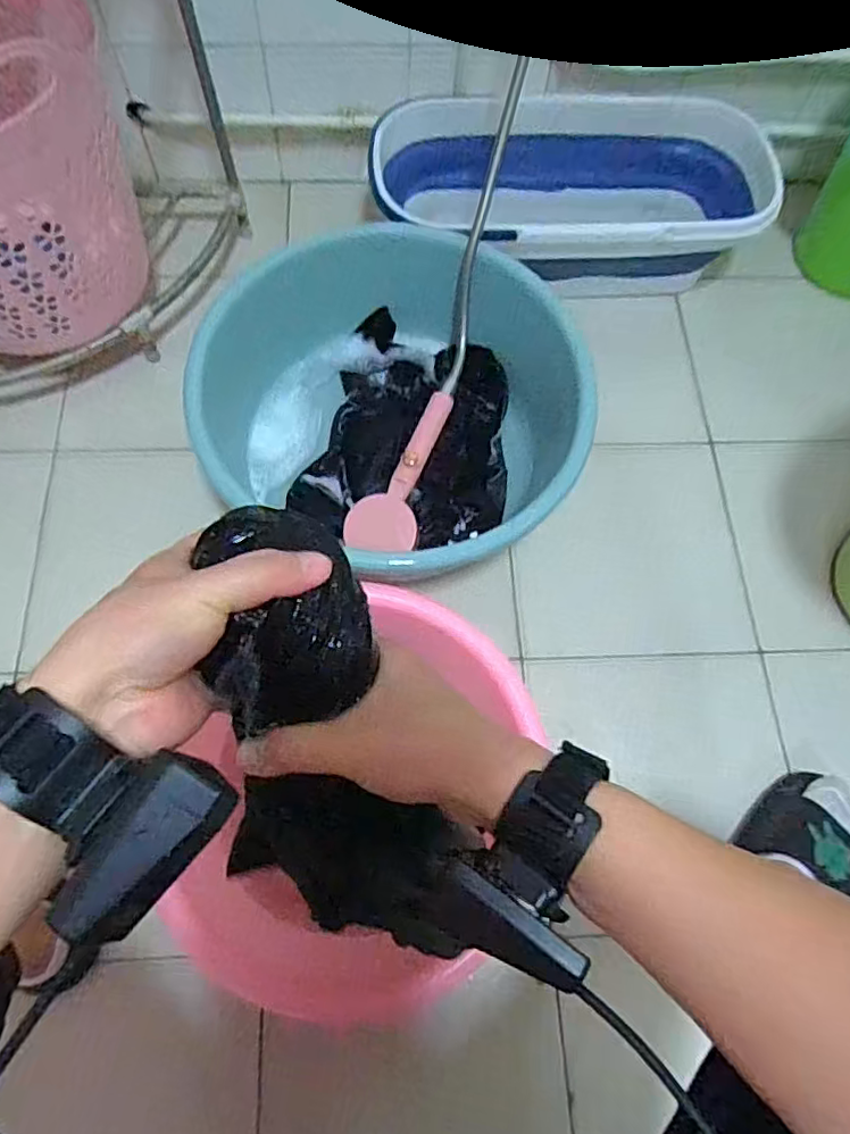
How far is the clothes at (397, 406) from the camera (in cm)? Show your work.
Edges: (492, 351), (414, 548)
Actual size ≈ 27.4 cm
Apparent size = √((492 - 414)² + (548 - 351)²) = 212 px
Focal length ≈ 670 px
Distance = focal length · actual size / apparent size = 670 · 27.4 / 212 = 86.6 cm
